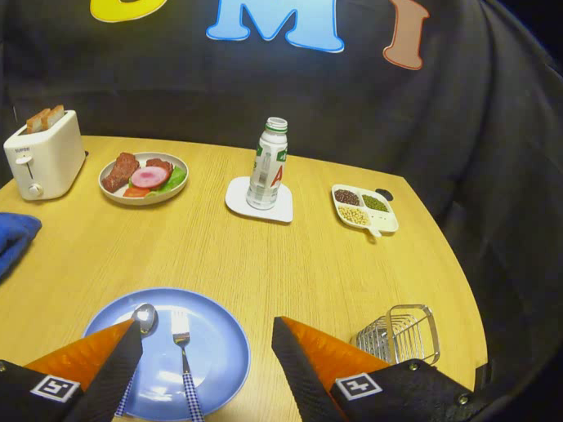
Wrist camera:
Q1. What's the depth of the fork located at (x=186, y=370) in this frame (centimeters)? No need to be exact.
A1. 24 centimeters

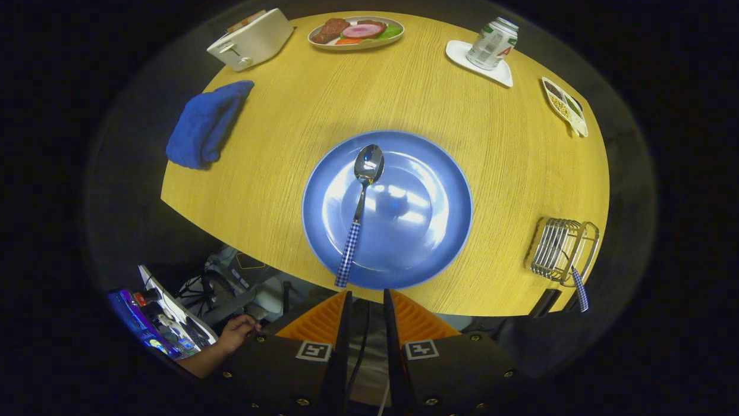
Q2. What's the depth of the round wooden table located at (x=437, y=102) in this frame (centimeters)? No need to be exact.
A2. 24 centimeters

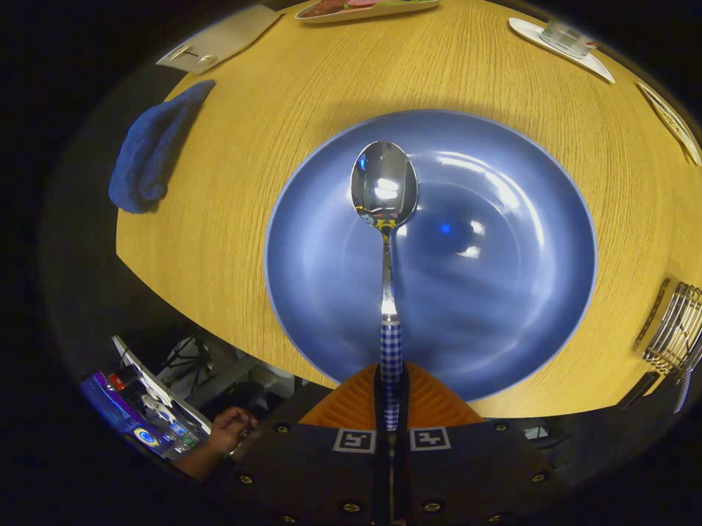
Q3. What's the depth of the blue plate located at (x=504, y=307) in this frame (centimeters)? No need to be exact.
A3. 13 centimeters

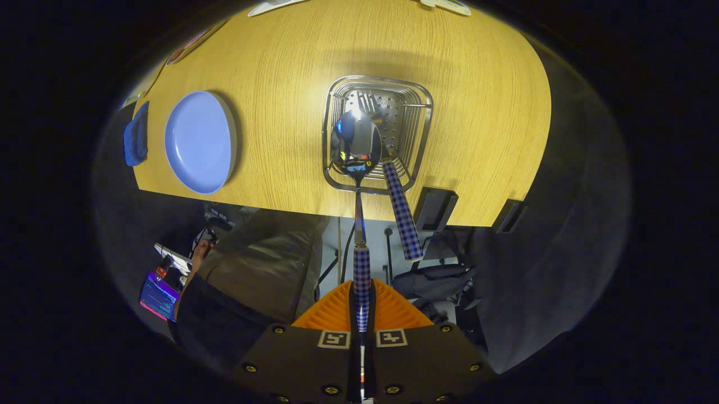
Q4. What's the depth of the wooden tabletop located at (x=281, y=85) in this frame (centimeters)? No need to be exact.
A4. 17 centimeters

